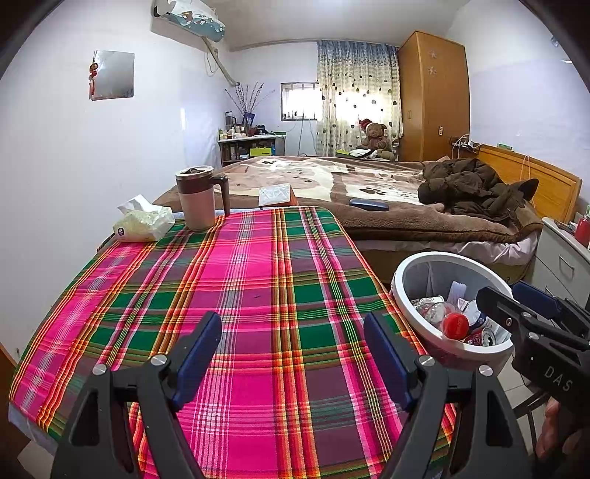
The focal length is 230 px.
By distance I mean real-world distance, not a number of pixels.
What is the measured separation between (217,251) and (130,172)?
4.539 ft

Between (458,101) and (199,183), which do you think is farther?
(458,101)

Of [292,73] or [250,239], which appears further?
[292,73]

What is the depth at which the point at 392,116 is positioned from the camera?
6.853 feet

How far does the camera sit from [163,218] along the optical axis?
0.456 m

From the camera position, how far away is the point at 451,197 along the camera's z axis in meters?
0.753

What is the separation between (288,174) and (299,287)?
1063mm

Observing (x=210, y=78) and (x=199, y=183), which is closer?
(x=199, y=183)

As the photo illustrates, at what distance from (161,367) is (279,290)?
23.8 centimetres

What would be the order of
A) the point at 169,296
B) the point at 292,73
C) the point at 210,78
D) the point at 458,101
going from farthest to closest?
the point at 292,73 > the point at 210,78 > the point at 458,101 > the point at 169,296

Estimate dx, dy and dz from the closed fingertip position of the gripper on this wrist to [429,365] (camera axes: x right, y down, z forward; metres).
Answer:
(0.051, 0.006, -0.065)

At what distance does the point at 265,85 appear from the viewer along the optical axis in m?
2.229

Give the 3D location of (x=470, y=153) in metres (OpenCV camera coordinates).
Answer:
(1.491, -0.849, 1.319)

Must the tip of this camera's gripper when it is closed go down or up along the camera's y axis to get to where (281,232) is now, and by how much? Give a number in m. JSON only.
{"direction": "up", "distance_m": 0.080}

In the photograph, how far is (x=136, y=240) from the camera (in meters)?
0.428

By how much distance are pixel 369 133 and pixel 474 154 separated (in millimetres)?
1283

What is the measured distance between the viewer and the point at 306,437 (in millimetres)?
136

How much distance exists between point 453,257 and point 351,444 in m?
0.373

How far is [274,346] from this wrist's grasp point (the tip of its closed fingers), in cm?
11.2

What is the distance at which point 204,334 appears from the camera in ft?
0.297

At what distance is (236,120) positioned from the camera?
244.8cm

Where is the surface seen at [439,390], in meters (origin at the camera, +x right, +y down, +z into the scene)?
(0.049, 0.045, 0.054)

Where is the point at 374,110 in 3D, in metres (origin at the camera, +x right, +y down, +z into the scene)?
(0.970, -1.694, 2.152)

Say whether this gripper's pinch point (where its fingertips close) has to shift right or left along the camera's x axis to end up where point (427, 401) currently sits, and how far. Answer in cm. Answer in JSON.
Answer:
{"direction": "right", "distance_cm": 4.2}

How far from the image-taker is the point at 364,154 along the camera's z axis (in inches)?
86.81

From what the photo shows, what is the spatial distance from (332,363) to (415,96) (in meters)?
2.435

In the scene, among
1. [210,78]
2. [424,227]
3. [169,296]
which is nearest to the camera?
[169,296]
